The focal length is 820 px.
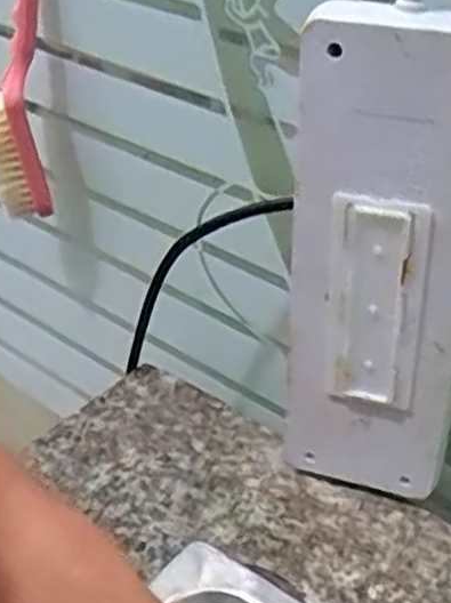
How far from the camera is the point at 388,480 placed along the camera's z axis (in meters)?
0.387

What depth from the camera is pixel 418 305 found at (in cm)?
33.5

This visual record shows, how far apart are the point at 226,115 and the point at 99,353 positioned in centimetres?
24.3

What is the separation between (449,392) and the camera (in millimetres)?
358

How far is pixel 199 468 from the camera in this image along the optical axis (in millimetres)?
415

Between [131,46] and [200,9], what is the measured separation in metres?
0.057

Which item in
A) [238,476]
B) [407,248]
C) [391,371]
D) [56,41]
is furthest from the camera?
[56,41]

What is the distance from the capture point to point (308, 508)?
0.392 m

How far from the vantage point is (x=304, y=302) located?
0.357 meters

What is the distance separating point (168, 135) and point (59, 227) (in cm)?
14.4

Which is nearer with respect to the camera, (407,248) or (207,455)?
(407,248)

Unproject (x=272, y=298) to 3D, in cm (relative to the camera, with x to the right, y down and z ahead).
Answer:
(2.6, -0.1, 45.1)

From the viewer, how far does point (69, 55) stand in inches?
18.64

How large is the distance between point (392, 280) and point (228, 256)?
14.3cm

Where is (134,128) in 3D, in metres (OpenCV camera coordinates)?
(-0.050, -0.096, 0.463)

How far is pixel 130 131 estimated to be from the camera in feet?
1.529

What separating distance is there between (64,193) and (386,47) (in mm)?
301

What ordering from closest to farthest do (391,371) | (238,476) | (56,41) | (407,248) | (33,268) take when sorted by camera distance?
(407,248), (391,371), (238,476), (56,41), (33,268)

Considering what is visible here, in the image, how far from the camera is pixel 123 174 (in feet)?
1.597

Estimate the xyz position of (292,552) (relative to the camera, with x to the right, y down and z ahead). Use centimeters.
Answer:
(3.1, 11.5, 37.2)

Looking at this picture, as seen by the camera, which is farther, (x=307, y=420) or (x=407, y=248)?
(x=307, y=420)

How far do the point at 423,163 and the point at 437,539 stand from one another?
18.0 centimetres
